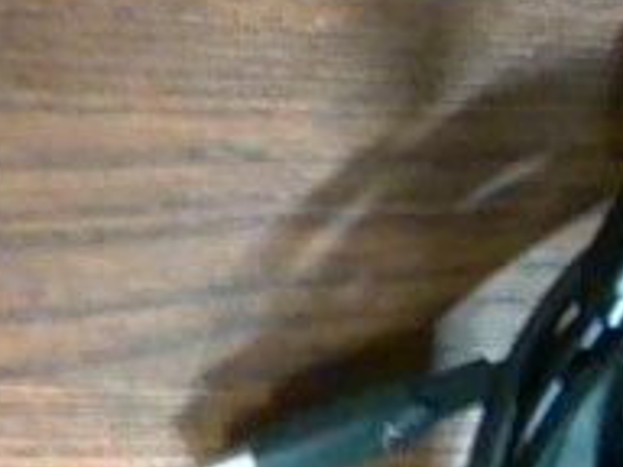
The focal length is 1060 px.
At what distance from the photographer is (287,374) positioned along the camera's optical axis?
0.147 meters

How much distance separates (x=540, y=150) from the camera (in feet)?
0.496

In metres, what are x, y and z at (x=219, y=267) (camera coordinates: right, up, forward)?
(-0.012, -0.004, 0.141)

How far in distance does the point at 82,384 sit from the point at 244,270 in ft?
0.082

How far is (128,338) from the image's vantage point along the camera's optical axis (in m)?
0.140

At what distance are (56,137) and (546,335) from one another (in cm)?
6.5

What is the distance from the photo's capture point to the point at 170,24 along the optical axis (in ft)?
0.434

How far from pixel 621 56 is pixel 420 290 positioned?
4.6cm

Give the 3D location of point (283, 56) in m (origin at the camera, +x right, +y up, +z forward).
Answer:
(-0.003, 0.023, 0.137)

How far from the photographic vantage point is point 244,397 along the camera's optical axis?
0.146 metres

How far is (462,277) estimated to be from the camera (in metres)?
0.152

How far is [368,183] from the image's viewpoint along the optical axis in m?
0.144

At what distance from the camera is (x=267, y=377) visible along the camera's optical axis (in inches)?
5.78

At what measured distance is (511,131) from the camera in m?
0.149

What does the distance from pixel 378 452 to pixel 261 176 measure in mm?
42

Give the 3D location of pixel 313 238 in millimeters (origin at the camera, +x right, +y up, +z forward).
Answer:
(1, 0, 144)

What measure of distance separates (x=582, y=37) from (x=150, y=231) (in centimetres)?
6.7

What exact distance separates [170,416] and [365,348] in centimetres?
2.8
